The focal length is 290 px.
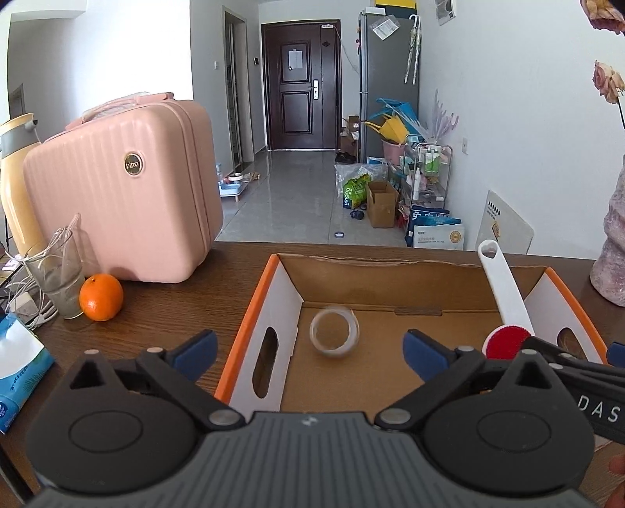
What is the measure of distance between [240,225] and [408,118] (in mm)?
1589

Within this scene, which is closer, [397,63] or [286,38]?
[397,63]

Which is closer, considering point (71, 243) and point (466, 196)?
point (71, 243)

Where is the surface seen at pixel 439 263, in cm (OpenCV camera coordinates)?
(13.5, 0.3, 28.8)

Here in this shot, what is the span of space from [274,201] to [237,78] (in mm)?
1993

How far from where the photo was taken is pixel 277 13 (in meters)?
3.17

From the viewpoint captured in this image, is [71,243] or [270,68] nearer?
[71,243]

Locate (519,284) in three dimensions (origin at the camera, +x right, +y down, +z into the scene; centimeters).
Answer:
(25.2, 2.9, 28.8)

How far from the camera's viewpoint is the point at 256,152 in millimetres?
4189

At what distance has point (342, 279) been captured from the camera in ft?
1.02

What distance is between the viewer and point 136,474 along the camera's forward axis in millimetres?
36

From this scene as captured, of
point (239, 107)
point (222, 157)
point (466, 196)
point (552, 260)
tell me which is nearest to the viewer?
point (552, 260)

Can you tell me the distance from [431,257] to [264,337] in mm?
289

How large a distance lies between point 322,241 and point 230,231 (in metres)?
0.73

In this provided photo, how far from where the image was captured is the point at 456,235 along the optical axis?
1.47 metres

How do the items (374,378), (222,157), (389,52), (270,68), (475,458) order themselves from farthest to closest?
1. (270,68)
2. (222,157)
3. (389,52)
4. (374,378)
5. (475,458)

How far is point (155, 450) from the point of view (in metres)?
0.04

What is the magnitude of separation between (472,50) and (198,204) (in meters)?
1.71

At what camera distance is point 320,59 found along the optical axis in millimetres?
3605

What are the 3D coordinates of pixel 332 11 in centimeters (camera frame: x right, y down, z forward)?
(31.2, -363.5, 309.1)

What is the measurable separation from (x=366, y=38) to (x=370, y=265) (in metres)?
2.76

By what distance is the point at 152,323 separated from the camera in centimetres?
31.3

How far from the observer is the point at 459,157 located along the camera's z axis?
5.053ft
